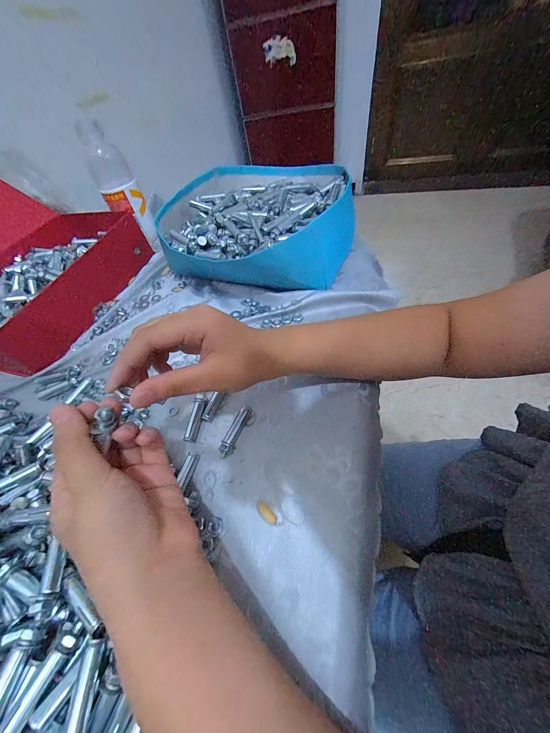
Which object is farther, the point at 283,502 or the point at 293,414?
the point at 293,414

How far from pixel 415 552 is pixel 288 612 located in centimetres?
26.6

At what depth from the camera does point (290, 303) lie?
1.179 ft

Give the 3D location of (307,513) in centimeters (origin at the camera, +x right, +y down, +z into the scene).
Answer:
(2.8, 12.4, 22.1)

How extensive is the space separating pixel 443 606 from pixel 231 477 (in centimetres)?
31.5

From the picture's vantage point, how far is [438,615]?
0.32 metres

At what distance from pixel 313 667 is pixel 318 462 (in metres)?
0.13

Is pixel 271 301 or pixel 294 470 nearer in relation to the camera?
pixel 294 470

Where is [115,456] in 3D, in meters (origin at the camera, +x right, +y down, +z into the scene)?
(-0.111, 0.062, 0.181)

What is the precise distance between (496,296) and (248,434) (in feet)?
0.92

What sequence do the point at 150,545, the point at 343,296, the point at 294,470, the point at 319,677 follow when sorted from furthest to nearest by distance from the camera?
the point at 343,296 > the point at 294,470 > the point at 319,677 > the point at 150,545

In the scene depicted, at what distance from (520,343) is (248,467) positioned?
11.02 inches

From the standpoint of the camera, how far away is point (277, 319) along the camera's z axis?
350mm

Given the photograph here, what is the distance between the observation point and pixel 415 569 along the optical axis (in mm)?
351

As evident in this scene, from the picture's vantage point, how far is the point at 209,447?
26.4 centimetres

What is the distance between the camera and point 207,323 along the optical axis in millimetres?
175

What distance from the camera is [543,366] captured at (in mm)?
240

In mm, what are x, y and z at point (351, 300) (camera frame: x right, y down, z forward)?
(101, -87, 346)

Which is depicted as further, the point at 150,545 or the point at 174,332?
the point at 174,332

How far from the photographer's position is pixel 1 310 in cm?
35.8

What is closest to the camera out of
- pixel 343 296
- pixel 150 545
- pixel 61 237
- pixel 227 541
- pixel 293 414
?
pixel 150 545

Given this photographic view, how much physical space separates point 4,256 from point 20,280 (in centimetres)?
13.8

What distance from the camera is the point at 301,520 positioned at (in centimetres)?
21.8
